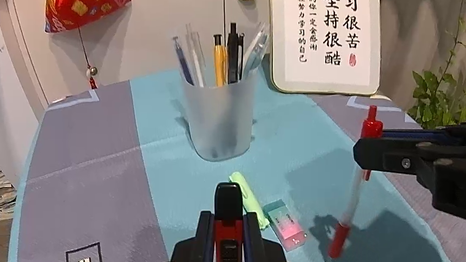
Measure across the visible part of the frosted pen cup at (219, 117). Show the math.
True size ≈ 6.8 cm
Edges: (187, 120), (253, 114)
Apparent size = √((253 − 187)² + (120 − 114)²) = 66 px
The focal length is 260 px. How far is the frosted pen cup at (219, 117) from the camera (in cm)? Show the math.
Depth = focal length × true size ÷ apparent size = 260 × 6.8 ÷ 66 = 26.8 cm
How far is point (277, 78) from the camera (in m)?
0.38
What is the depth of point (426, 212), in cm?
22.7
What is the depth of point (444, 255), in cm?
18.6
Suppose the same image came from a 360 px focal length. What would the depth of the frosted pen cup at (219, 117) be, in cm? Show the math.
Depth = focal length × true size ÷ apparent size = 360 × 6.8 ÷ 66 = 37.1 cm
